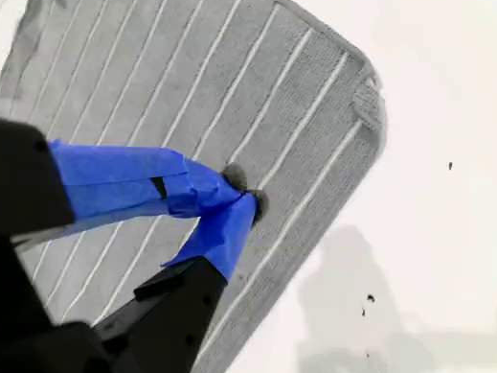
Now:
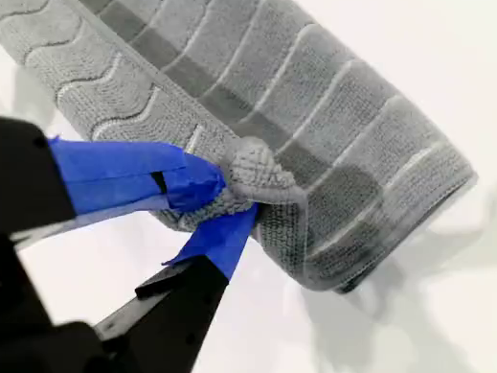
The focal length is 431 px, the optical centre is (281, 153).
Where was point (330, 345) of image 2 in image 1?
out of view
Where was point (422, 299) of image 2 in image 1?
out of view
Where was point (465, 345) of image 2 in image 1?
out of view
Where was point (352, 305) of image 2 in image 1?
out of view
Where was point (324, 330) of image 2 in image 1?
out of view
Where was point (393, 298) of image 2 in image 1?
out of view
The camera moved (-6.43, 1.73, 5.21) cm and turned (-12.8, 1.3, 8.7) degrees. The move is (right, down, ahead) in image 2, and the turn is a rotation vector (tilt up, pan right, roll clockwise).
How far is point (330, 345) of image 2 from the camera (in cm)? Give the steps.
Same point in image 1: out of view, so can't triangulate
Depth by eye ≈ 23.8 cm
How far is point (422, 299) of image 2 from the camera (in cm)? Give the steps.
Same point in image 1: out of view, so can't triangulate
Depth by eye ≈ 20.8 cm
